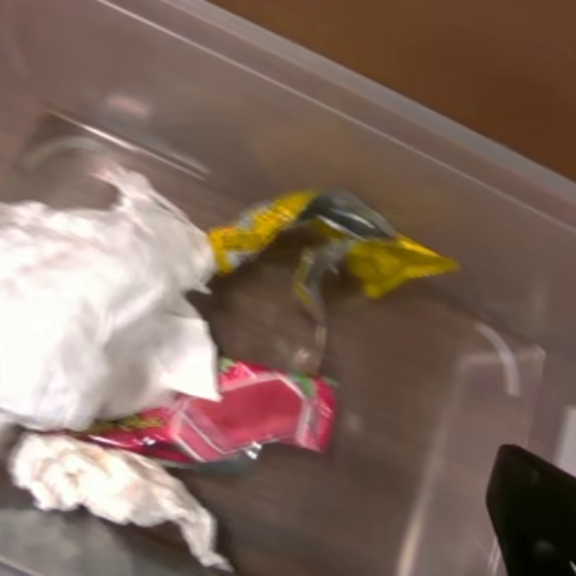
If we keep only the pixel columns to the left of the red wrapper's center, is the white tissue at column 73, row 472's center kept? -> yes
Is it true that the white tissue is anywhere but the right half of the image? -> yes
